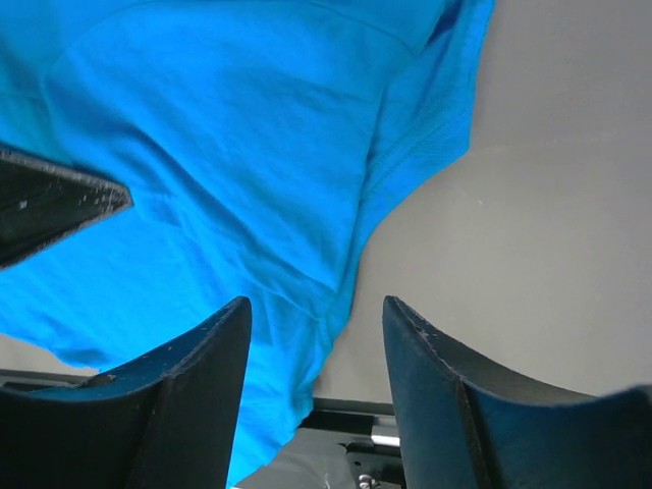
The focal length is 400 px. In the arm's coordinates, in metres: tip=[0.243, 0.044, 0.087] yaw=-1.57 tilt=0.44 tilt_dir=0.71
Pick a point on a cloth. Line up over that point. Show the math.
Cloth: at (266, 127)
Spot straight below the gripper: (357, 219)
Gap right in the picture ≈ -0.047 m
Gap up in the picture ≈ 0.043 m
Picture right, in the arm's axes = (cos(yaw), sin(yaw)) = (cos(-1.57), sin(-1.57)) = (0.001, -1.000)
Picture up, in the arm's axes = (-sin(yaw), cos(yaw)) = (1.000, 0.001)
Move = gap right × picture right + gap up × picture up = -0.047 × (0.001, -1.000) + 0.043 × (1.000, 0.001) = (0.043, 0.047) m
New position = tip + move = (0.243, 0.044) + (0.043, 0.047) = (0.286, 0.091) m
Distance to move = √(0.043² + 0.047²) = 0.064 m
Already lined up (within 0.02 m)? 0.064 ≥ 0.02, so no
